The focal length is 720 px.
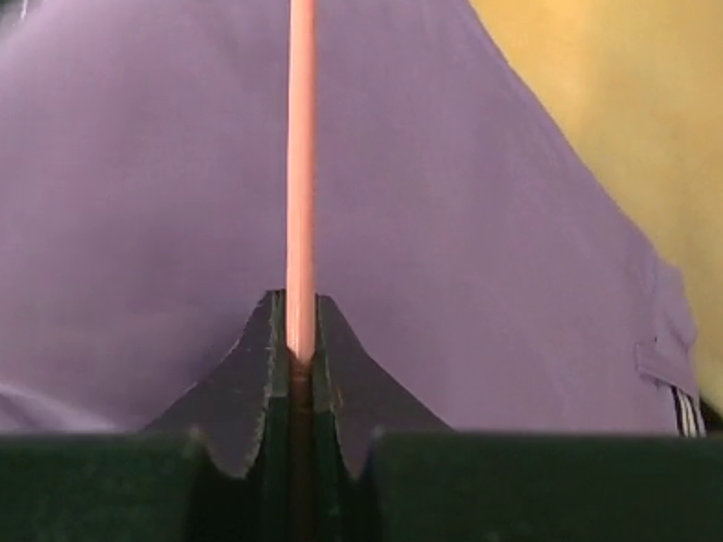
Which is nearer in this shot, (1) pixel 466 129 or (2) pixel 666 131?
(1) pixel 466 129

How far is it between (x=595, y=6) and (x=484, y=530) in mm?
567

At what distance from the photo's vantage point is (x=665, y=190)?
486mm

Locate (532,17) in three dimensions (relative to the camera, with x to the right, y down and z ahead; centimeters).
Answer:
(13.1, -19.5, 55.0)

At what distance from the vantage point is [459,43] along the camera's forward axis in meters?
0.252

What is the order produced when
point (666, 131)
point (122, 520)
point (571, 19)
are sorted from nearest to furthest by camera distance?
point (122, 520)
point (666, 131)
point (571, 19)

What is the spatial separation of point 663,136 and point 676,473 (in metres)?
0.507

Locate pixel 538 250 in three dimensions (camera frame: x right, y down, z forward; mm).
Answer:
(60, -7, 251)

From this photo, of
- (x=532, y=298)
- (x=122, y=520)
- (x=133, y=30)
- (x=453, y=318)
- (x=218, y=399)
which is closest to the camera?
(x=122, y=520)

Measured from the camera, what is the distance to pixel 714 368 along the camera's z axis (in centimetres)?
41.4

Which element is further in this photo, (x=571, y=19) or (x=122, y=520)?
(x=571, y=19)

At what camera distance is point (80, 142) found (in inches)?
6.06

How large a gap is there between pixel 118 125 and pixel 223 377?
89 mm

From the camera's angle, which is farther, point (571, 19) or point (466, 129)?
point (571, 19)

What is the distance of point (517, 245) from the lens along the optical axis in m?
0.244

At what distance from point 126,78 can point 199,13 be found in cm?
3.2

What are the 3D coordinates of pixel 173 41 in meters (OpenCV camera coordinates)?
(-0.048, -0.059, 0.178)

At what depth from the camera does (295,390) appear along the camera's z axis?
0.096m

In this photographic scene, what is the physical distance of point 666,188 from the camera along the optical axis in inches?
19.13

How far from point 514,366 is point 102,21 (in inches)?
5.99

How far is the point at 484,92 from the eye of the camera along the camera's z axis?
253 mm

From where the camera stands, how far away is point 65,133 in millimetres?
152

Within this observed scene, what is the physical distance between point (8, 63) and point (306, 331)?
9.5 centimetres
